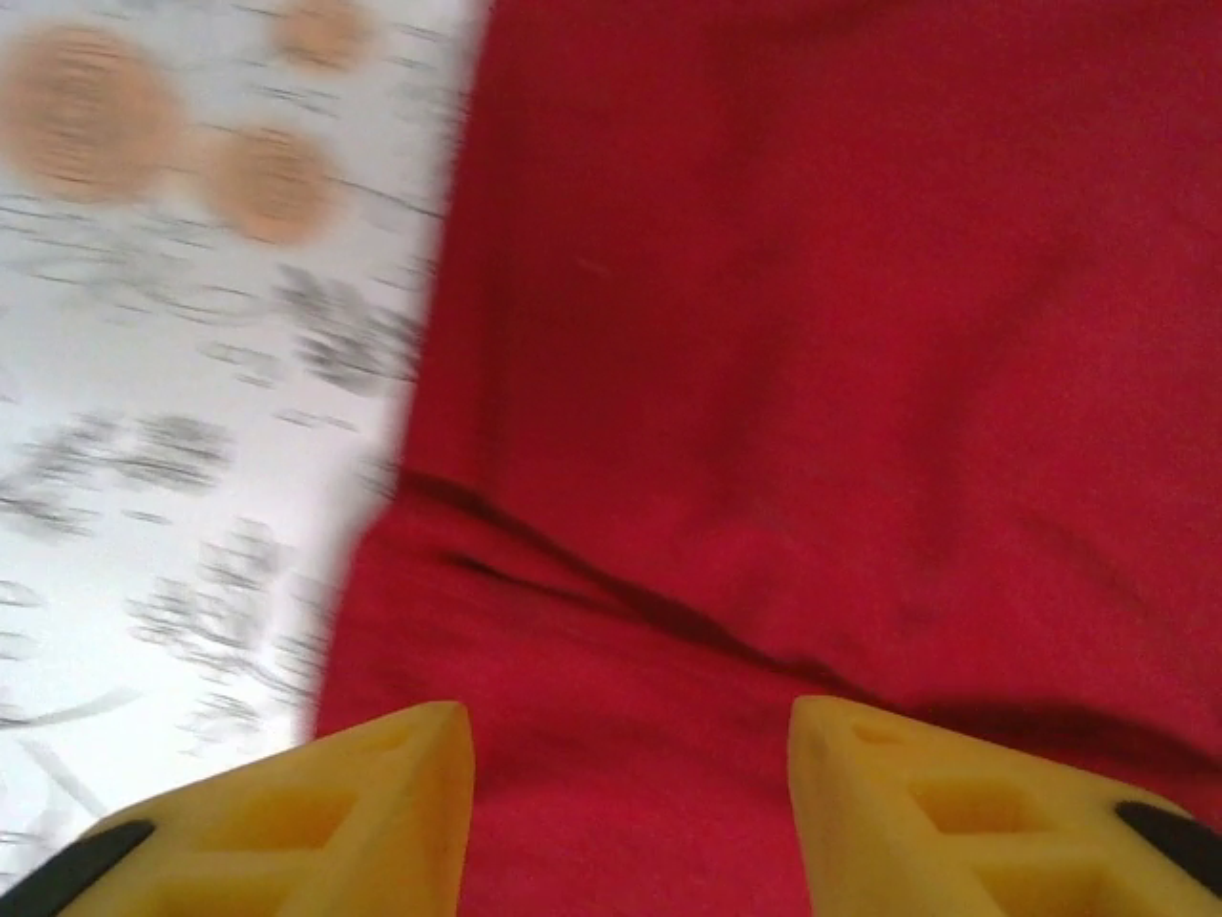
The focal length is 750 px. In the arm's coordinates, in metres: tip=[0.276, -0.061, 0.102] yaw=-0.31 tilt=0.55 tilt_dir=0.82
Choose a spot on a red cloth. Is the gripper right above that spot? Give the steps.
Red cloth: at (821, 386)
Where the gripper would land: (536, 617)
Offset right in the picture ≈ 0.077 m
Offset up in the picture ≈ 0.057 m
Picture right, in the arm's axes = (cos(yaw), sin(yaw)) = (cos(-0.31), sin(-0.31)) = (0.952, -0.305)
Picture up, in the arm's axes = (-sin(yaw), cos(yaw)) = (0.305, 0.952)
Move = offset right × picture right + offset up × picture up = 0.077 × (0.952, -0.305) + 0.057 × (0.305, 0.952) = (0.091, 0.031) m
Target = tip + move = (0.276, -0.061) + (0.091, 0.031) = (0.367, -0.030) m
Length of the move = √(0.091² + 0.031²) = 0.096 m
Lined up (within 0.02 m)? 0.096 ≥ 0.02, so no
